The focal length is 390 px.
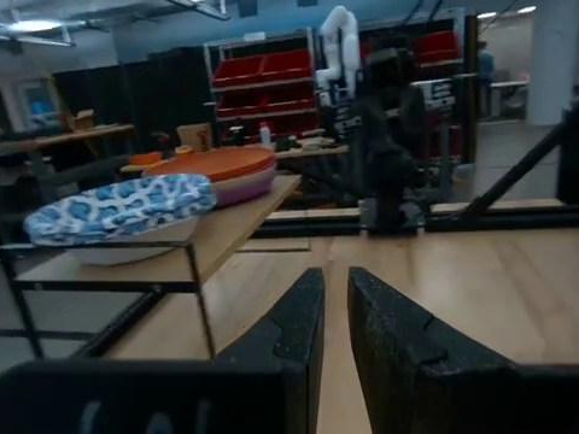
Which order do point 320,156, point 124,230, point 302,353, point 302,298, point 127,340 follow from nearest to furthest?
point 302,353, point 302,298, point 124,230, point 127,340, point 320,156

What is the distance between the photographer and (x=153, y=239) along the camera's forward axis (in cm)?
37.3

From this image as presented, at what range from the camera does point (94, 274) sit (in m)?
0.372

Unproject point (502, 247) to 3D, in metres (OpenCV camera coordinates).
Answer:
(0.361, 0.052, 0.645)

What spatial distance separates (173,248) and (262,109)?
12.940 ft

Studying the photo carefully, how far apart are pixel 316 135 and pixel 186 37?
2375 millimetres

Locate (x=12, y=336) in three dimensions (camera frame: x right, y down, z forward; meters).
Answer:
(-1.546, 0.672, 2.222)

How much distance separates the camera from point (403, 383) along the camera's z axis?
6.3cm

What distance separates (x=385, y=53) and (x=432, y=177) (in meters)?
3.118

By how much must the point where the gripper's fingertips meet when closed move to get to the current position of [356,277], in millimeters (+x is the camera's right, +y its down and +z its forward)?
(2, -5, -11)

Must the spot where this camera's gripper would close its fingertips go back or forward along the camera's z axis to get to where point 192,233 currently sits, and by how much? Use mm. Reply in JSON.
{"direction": "forward", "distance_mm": 341}

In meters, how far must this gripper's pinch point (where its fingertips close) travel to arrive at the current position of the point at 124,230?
0.287

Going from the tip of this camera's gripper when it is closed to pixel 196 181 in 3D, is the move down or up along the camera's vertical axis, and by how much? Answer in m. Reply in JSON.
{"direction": "up", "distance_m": 0.061}

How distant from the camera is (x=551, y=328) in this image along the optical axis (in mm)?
429

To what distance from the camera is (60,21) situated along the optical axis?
476.1 cm

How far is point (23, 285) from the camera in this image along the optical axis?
383mm

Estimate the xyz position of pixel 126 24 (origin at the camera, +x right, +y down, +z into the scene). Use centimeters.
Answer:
(-199.3, -235.2, 484.5)

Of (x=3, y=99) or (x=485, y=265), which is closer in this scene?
(x=485, y=265)

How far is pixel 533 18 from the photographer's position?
4.342m

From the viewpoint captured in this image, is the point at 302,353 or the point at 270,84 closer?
the point at 302,353

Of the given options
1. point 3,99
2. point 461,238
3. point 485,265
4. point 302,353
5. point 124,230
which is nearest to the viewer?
point 302,353

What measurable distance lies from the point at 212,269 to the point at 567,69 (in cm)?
542.9

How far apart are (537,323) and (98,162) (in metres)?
4.106

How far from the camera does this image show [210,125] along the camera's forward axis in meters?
3.794

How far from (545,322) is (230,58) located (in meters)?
4.356

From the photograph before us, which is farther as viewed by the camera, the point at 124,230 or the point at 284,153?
the point at 284,153

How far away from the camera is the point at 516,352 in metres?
0.399
